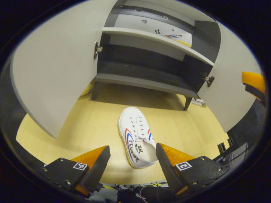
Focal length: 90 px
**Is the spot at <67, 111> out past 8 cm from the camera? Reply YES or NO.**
YES

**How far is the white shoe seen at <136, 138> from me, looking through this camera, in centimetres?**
Looks like 24.1 cm.

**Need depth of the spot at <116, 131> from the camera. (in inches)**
Approximately 11.0 in.

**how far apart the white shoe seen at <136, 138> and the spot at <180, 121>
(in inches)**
It's about 10.0 in.

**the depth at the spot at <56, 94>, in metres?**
Depth: 0.095 m.

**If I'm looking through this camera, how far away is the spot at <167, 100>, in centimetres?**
It's roughly 50.4 cm from the lens.

